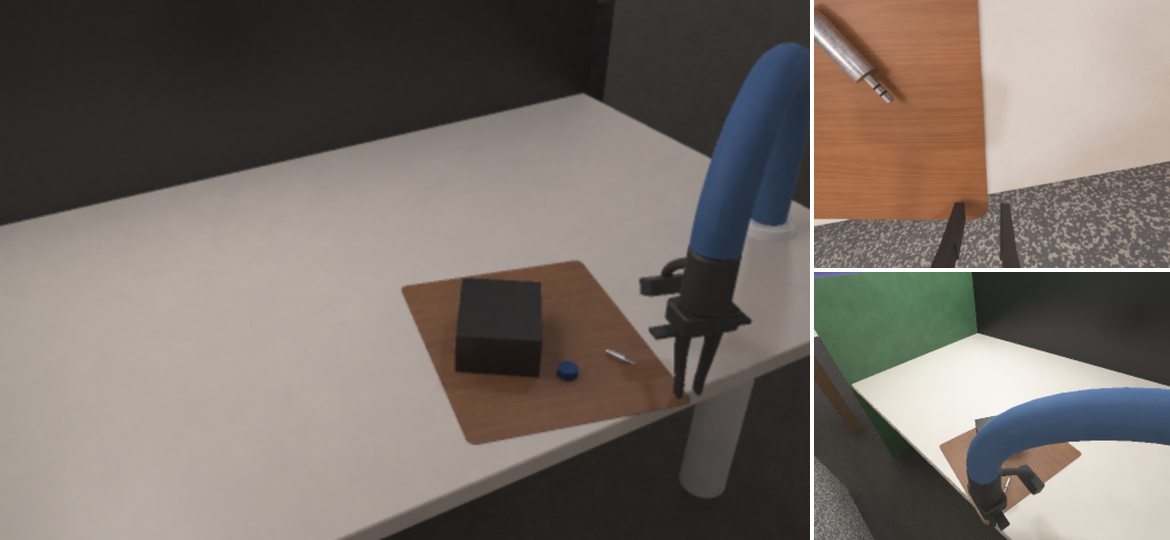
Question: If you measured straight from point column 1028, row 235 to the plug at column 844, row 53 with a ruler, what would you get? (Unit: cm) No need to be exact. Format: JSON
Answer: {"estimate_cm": 45}

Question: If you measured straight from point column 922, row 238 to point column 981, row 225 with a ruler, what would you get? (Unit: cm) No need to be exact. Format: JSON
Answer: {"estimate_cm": 15}

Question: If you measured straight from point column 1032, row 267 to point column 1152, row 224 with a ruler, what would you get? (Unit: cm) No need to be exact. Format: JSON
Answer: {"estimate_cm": 24}

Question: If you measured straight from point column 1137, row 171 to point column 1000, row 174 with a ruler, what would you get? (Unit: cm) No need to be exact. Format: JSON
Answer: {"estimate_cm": 52}

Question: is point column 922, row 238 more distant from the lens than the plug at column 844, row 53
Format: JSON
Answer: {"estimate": true}

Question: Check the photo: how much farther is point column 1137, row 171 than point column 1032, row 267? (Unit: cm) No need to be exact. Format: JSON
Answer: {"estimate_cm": 12}

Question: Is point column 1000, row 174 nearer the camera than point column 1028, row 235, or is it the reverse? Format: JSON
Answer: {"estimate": "point column 1000, row 174"}

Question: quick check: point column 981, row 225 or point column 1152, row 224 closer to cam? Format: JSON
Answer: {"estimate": "point column 1152, row 224"}

